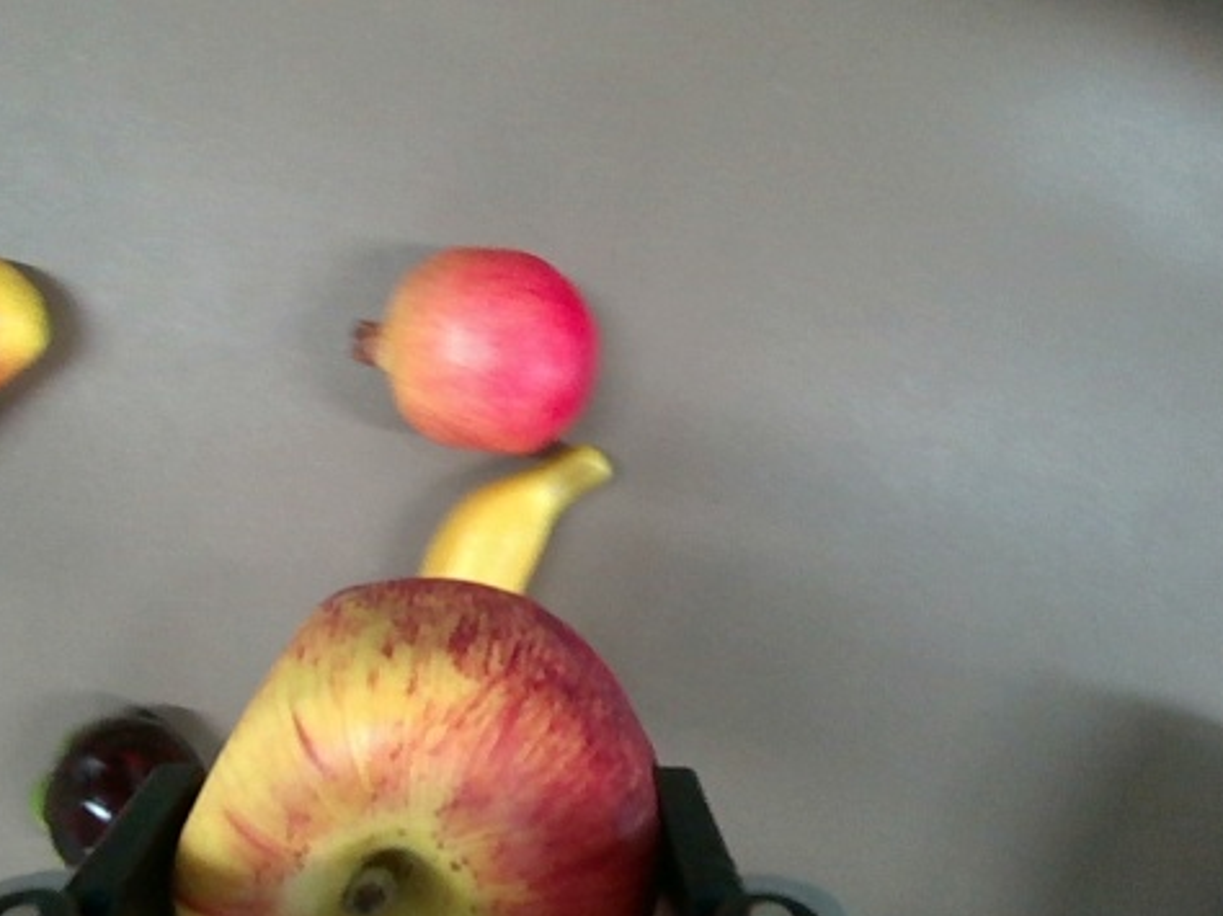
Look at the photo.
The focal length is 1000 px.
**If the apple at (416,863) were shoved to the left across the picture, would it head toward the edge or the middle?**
the edge

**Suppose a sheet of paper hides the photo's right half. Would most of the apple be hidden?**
no

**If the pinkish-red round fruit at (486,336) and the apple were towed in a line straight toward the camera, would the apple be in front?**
yes

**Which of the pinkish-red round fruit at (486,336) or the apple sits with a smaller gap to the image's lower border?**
the apple

